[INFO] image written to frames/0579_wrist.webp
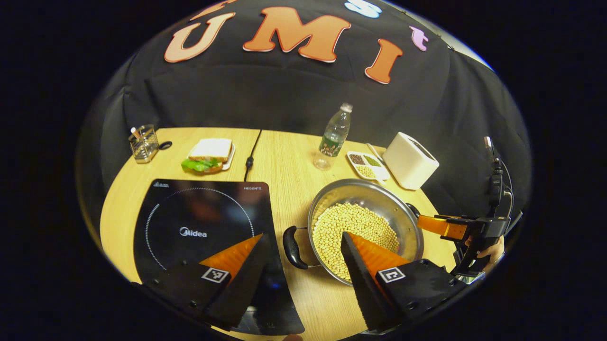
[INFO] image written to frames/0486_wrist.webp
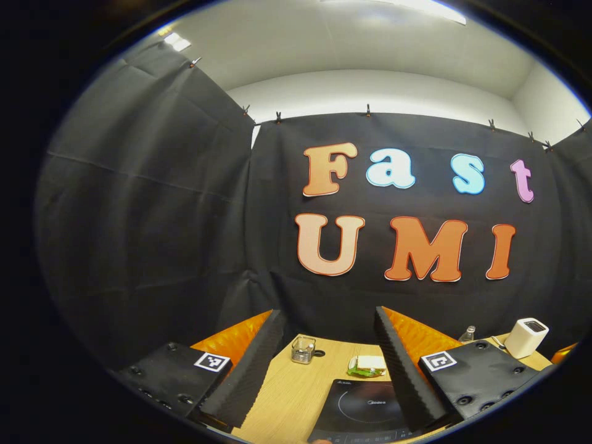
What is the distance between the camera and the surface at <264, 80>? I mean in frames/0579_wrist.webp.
about 16.0 inches

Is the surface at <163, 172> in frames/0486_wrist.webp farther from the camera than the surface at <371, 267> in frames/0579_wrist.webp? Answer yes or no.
yes

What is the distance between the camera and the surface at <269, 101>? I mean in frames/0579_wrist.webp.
about 18.2 inches

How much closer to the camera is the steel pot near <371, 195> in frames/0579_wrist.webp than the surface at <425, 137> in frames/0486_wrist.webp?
14.1 inches

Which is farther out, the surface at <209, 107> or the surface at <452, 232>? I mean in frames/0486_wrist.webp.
the surface at <209, 107>

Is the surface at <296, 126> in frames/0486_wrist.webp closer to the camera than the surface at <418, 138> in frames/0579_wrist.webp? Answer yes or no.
no

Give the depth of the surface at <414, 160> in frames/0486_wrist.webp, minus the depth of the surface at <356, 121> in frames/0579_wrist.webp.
5.0 inches

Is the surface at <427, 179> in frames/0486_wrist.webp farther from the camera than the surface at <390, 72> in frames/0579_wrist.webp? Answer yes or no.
yes

